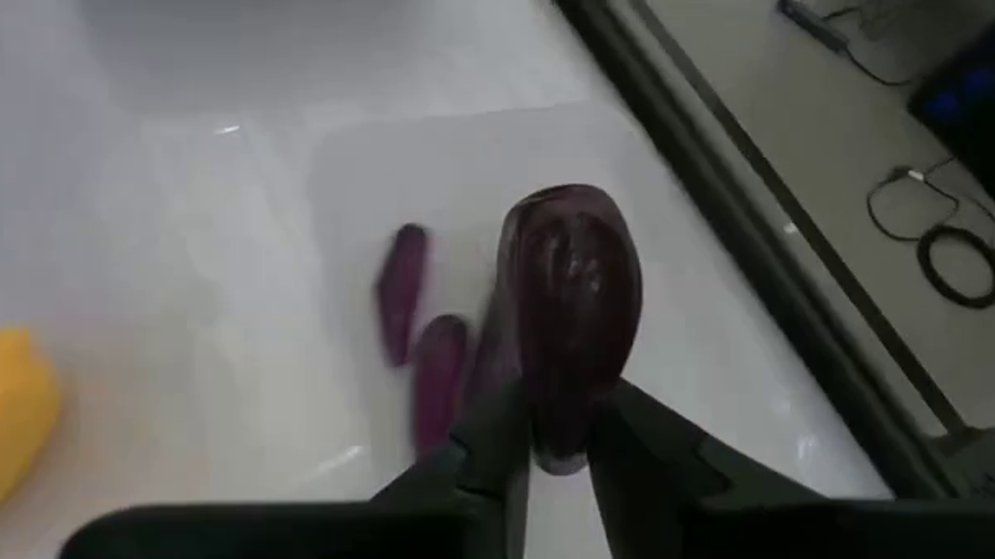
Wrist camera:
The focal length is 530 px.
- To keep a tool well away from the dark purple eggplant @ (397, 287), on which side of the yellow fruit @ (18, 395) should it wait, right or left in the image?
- Left
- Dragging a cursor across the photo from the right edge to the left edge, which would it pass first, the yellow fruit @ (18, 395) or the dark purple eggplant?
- The dark purple eggplant
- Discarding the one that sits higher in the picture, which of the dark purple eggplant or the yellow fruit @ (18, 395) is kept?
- The yellow fruit
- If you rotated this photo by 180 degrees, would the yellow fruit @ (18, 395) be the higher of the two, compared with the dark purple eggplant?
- Yes
